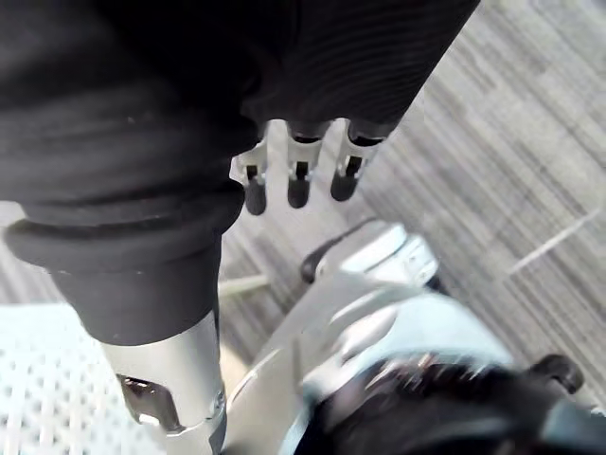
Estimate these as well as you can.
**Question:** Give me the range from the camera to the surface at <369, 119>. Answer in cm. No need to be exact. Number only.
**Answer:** 9

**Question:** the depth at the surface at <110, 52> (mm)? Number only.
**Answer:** 35

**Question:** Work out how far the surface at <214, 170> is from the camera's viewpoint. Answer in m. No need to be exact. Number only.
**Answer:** 0.05

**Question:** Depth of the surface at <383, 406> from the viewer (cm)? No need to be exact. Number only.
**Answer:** 10

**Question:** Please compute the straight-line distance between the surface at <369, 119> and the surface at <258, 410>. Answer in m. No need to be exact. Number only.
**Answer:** 0.13

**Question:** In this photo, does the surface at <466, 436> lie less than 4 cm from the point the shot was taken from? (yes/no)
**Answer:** no

